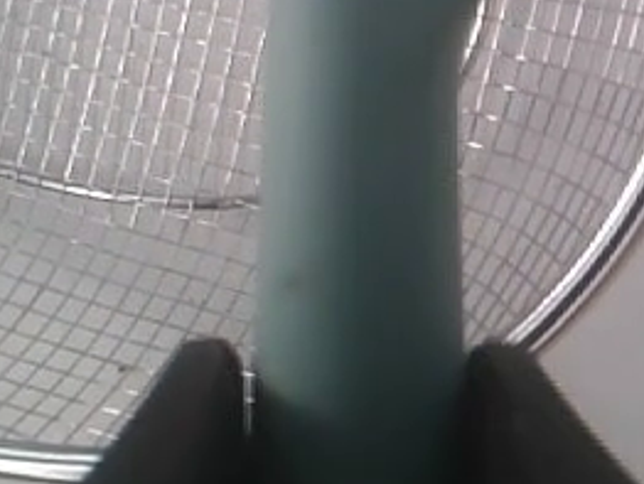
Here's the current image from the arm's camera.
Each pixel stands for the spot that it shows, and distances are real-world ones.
Operator: what is distance between the spot at [642, 104] and the spot at [28, 421]
Round it.
Robot: 16 cm
Operator: Can you tell me which is farther away, the spot at [119, 418] or the spot at [426, 104]?
Robot: the spot at [119, 418]
Operator: Which of the spot at [642, 104] and the spot at [74, 310] is at the greater distance from the camera?
Robot: the spot at [74, 310]
Operator: Report the point-to-point distance between the spot at [119, 418] and the spot at [74, 310]. Round it.
Robot: 3 cm
Operator: camera to the spot at [28, 421] distance pls
Round it.
Robot: 29 cm
Operator: The spot at [426, 104] from the spot at [288, 458], distance? Round it.
Robot: 3 cm
